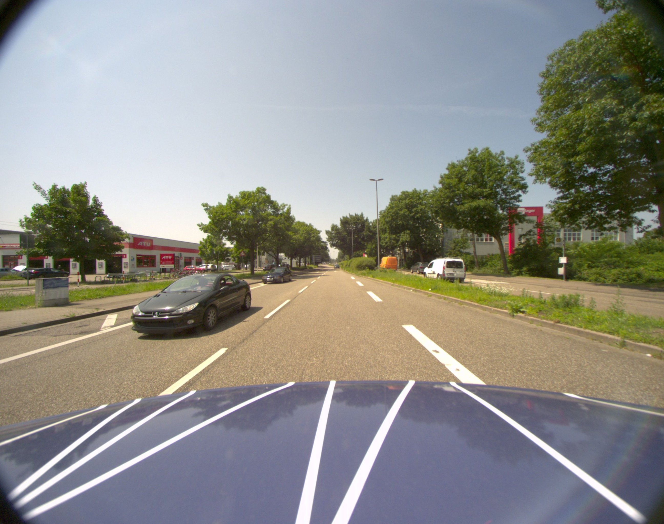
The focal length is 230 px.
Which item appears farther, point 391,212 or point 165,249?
point 165,249

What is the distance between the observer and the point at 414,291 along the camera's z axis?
11593 millimetres

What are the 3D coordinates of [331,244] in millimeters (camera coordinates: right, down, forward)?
(-620, -5523, 63751)

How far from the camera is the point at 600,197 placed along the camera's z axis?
14.2 metres

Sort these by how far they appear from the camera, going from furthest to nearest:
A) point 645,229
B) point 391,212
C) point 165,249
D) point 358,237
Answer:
point 358,237, point 165,249, point 391,212, point 645,229

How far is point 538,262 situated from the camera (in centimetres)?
2461

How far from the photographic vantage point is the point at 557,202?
55.4ft

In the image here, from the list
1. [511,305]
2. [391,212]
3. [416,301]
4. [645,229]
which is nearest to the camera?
[511,305]

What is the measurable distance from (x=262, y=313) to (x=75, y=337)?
474 cm

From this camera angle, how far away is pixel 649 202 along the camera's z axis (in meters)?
12.5

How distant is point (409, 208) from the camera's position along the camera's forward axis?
44.7 metres

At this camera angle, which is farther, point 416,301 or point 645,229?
point 645,229

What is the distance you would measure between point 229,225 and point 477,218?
26.5 m

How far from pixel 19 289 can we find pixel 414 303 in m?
23.9

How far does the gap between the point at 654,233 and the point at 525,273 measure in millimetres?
14052

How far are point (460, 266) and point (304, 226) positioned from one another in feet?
125

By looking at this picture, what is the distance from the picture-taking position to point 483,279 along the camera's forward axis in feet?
73.1

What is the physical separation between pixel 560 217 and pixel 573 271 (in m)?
13.1

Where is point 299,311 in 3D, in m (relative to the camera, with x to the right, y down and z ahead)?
(-1.20, 1.67, 8.25)

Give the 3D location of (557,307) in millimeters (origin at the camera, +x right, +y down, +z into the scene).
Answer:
(5641, 1089, 5869)

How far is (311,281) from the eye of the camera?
21.3 meters

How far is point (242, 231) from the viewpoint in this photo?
91.3ft
